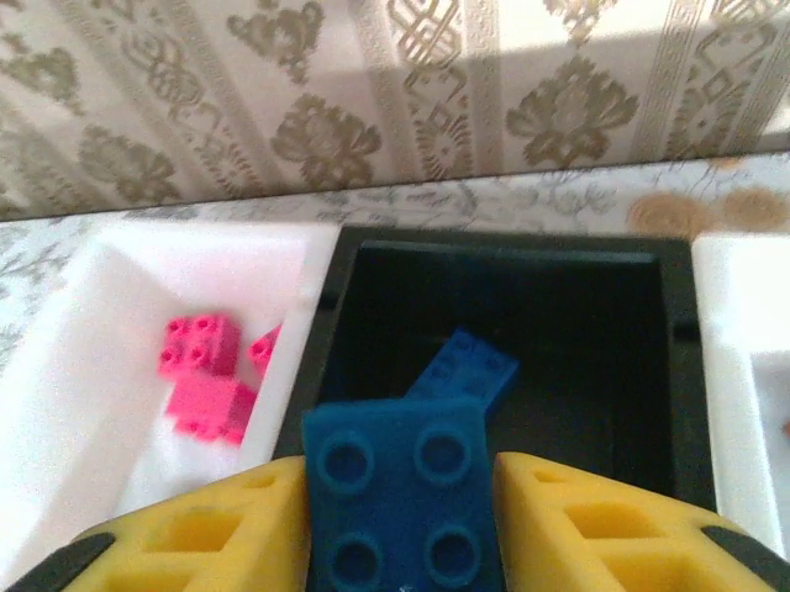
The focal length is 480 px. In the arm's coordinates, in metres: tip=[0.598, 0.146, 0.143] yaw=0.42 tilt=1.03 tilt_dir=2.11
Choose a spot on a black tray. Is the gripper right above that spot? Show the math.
Black tray: pixel (580, 332)
Where the gripper would land: (404, 479)
Gap right in the picture ~ 0.057 m
Gap up in the picture ~ 0.071 m
Picture right, in the arm's axes = (cos(yaw), sin(yaw)) = (cos(0.42), sin(0.42)) = (0.913, 0.408)
Picture up, in the arm's axes = (-sin(yaw), cos(yaw)) = (-0.408, 0.913)
Move = gap right * picture right + gap up * picture up = 0.057 * (0.913, 0.408) + 0.071 * (-0.408, 0.913) = (0.023, 0.088) m
New position = tip + move = (0.598, 0.146) + (0.023, 0.088) = (0.621, 0.234) m
Distance to move = sqrt(0.023**2 + 0.088**2) = 0.091 m
Lined up (within 0.02 m)? 0.091 >= 0.02, so no
